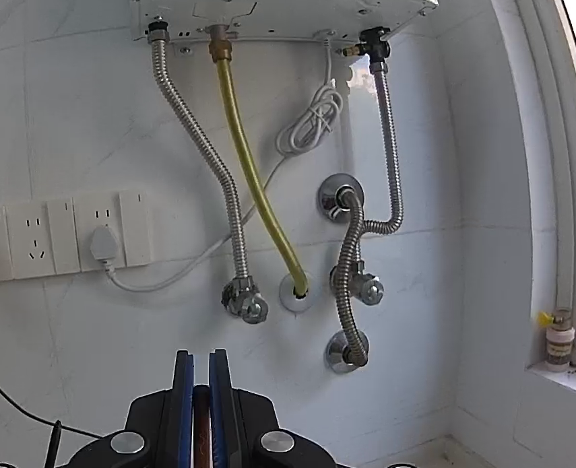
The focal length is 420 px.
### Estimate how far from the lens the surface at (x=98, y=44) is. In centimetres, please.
It's 42.5 cm away.

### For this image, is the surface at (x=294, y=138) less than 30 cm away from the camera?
nope

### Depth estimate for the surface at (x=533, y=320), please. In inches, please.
19.0 in from the camera.

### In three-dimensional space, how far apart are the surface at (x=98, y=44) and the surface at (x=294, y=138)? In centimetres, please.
About 26.5 cm.

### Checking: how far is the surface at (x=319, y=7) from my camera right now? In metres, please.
The depth is 0.402 m.

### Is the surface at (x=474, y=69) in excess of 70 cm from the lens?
nope

